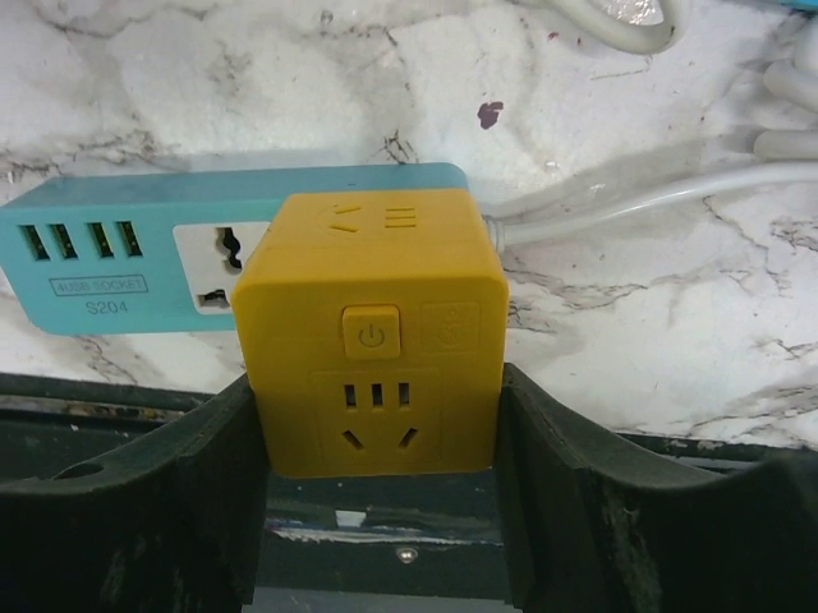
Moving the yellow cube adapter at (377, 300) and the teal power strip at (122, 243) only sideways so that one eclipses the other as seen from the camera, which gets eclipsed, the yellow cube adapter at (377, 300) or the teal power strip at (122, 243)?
the teal power strip
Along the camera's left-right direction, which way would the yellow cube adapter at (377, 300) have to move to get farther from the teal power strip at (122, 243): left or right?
right
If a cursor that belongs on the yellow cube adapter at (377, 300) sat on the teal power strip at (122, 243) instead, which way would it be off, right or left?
left
